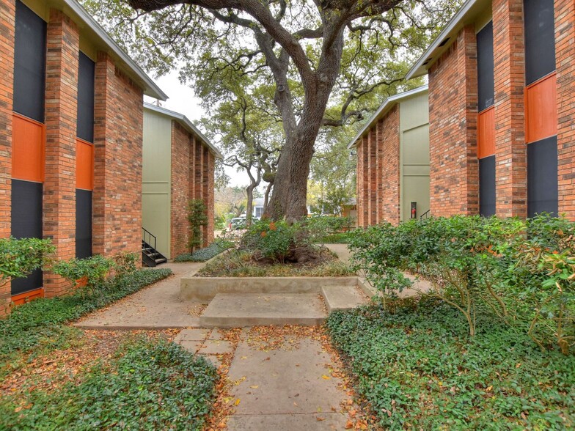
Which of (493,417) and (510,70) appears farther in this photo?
(510,70)

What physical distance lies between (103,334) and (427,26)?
458 inches

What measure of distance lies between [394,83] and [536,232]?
12.8 meters

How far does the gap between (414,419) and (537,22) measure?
607cm

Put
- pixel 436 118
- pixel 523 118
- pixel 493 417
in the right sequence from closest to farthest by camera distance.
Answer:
1. pixel 493 417
2. pixel 523 118
3. pixel 436 118

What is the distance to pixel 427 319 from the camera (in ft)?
11.6

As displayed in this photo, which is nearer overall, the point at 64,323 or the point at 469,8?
the point at 64,323

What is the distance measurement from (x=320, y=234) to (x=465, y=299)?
11.7ft

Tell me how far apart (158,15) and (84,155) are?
5119mm

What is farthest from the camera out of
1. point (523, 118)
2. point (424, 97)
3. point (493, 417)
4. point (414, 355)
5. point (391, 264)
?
point (424, 97)

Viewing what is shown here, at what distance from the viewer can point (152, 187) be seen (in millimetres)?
10359

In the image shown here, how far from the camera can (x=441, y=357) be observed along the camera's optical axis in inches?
107

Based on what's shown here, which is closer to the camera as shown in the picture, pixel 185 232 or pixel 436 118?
pixel 436 118

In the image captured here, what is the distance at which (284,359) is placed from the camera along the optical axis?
324cm

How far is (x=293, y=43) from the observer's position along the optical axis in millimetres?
6406

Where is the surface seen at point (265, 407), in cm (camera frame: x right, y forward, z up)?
(-20, 244, -171)

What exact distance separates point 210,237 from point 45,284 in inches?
381

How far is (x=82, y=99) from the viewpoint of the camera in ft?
19.2

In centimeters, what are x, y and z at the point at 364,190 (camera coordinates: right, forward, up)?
(389, 1370, 123)

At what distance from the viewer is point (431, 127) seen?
289 inches

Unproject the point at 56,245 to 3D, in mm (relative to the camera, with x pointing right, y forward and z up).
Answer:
(-4108, 4855, -529)

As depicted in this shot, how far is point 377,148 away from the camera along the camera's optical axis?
1216cm

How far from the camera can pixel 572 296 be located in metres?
2.17
